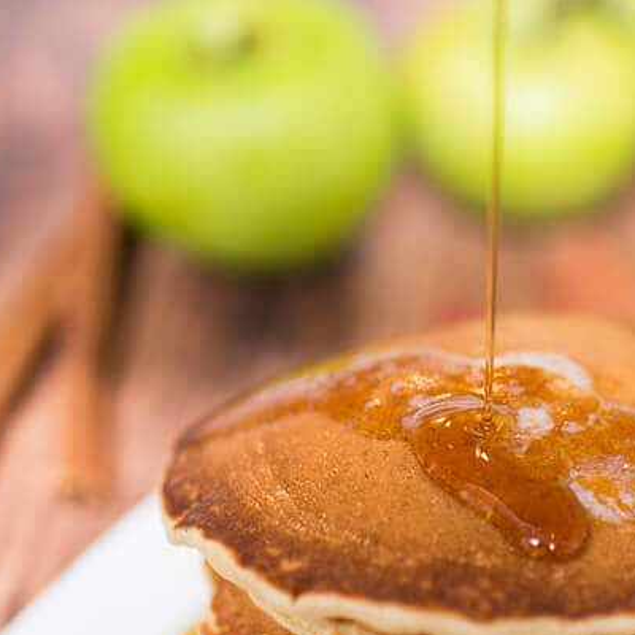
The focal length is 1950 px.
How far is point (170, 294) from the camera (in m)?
0.473
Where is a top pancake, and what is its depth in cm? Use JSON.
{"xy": [454, 558], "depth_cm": 29.5}
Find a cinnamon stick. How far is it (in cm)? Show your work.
Position in the image: (88, 354)
Edge pixels: (81, 497), (97, 189)
Span in the image = sqrt((97 - 81)^2 + (497 - 189)^2) = 308 px
Real span: about 7.0 cm
Depth = focal length * real span / span in the image = 1950 * 7.0 / 308 = 44.3 cm
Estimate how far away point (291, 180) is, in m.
0.451
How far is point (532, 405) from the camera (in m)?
0.318
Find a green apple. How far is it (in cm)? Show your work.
Position in the image: (245, 118)
Edge pixels: (92, 86), (391, 150)
Span in the image = sqrt((391 - 92)^2 + (150 - 86)^2) = 306 px
Real span: about 7.1 cm
Depth = focal length * real span / span in the image = 1950 * 7.1 / 306 = 45.2 cm
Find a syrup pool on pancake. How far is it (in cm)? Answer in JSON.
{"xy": [518, 442], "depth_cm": 30.9}
